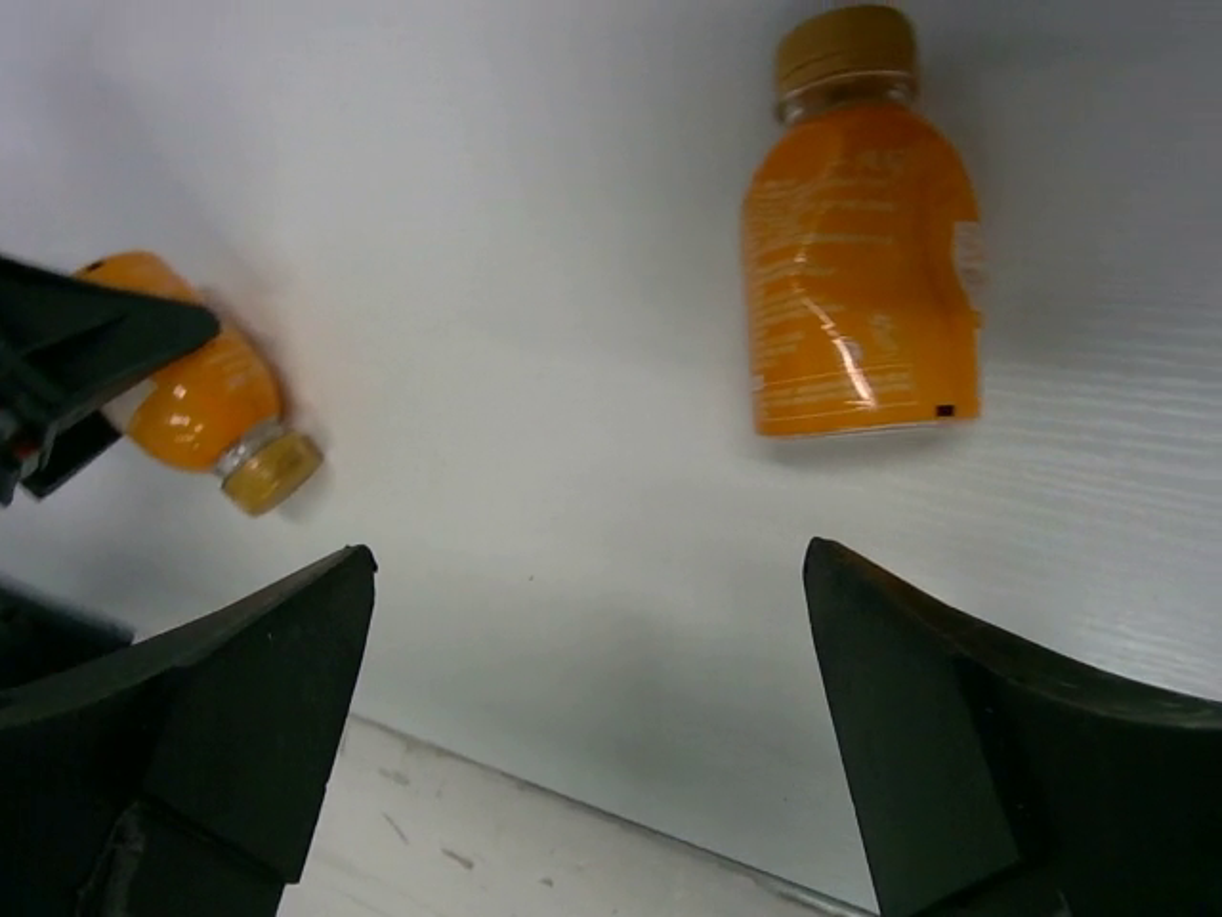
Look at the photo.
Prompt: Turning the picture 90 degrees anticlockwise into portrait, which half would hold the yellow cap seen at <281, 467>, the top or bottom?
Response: Bottom

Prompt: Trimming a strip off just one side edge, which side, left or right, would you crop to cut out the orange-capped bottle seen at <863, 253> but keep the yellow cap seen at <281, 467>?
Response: Right

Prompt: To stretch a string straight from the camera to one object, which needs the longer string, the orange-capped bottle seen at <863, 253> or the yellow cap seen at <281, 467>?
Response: The yellow cap

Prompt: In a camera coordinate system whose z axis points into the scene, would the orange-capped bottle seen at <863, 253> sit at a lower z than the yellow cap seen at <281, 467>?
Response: Yes

